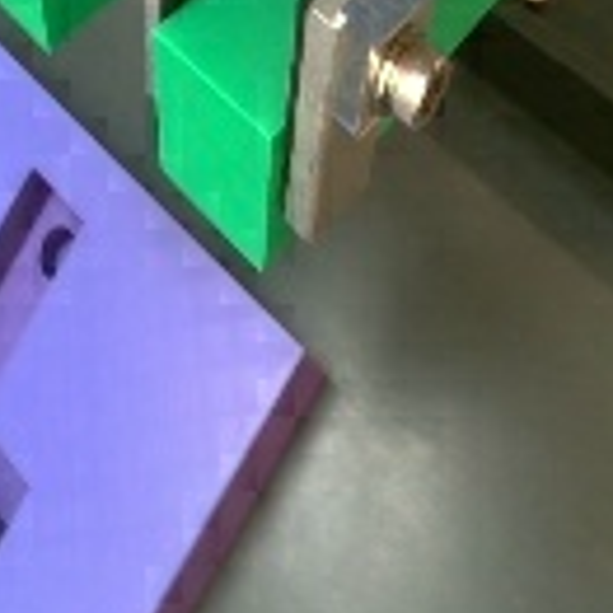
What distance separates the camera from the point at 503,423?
0.996 feet

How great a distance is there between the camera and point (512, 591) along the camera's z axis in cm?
29.3

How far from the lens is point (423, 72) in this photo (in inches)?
4.54

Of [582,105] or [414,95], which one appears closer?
[414,95]

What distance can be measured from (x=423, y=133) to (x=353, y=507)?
0.409ft

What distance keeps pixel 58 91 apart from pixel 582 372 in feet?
0.874

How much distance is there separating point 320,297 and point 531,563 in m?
0.114

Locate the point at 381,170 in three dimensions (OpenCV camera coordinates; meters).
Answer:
(0.032, -0.045, 0.329)

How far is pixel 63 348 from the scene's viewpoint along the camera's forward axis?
0.286 metres

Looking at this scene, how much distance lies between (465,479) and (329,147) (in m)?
0.194

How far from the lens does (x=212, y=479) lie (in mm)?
266

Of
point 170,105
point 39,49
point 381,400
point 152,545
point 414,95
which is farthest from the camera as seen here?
point 39,49

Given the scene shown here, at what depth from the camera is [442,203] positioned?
0.322 m

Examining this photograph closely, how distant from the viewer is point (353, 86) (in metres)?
0.118

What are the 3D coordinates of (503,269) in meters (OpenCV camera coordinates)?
(0.079, -0.012, 0.313)

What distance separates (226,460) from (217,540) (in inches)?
1.48

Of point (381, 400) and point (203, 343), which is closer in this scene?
point (203, 343)

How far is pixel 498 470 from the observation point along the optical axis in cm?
30.1

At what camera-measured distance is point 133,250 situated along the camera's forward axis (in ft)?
0.940

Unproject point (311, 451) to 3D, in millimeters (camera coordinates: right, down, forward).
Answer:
(1, 46, 316)

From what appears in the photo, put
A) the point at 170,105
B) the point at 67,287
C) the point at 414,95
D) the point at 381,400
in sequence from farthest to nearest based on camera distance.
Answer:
1. the point at 381,400
2. the point at 67,287
3. the point at 170,105
4. the point at 414,95

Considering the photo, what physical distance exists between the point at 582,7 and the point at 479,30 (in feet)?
0.169

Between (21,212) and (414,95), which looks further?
(21,212)
